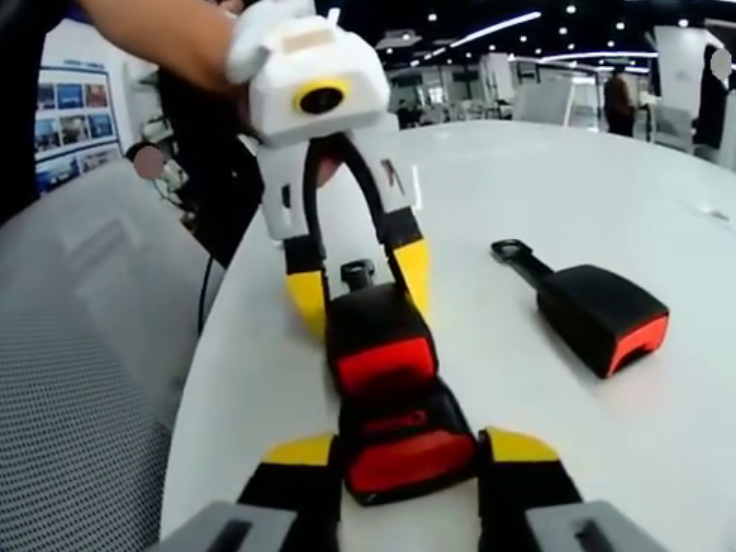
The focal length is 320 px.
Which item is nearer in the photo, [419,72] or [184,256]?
[184,256]

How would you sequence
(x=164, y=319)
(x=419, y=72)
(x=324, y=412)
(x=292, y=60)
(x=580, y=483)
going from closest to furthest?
(x=580, y=483) → (x=292, y=60) → (x=324, y=412) → (x=164, y=319) → (x=419, y=72)

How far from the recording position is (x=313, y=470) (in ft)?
0.256

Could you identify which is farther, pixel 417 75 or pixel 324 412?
pixel 417 75

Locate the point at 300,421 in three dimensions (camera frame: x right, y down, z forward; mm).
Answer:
(-35, 72, 144)

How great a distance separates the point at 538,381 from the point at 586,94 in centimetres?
669.0

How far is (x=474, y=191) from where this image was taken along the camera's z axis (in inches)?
15.58

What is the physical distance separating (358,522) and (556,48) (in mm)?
7218

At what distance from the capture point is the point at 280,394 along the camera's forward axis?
16.3cm

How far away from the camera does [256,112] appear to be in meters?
0.128

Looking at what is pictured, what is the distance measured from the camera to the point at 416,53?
5254mm

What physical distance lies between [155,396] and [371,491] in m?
0.186

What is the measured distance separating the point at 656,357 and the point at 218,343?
0.289 meters

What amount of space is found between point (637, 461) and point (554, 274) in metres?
0.115

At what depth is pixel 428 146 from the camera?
83.5 centimetres

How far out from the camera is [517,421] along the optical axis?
0.377ft

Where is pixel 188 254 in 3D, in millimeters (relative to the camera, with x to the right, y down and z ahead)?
(-205, -26, 323)

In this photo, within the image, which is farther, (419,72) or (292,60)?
(419,72)

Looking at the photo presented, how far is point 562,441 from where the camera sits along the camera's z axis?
9.9 centimetres

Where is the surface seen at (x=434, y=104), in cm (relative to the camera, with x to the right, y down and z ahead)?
(120.2, -335.2, 544.6)

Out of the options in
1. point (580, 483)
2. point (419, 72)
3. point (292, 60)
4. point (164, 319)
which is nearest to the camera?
point (580, 483)

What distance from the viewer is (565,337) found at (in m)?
0.143

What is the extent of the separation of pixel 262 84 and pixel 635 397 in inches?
8.79
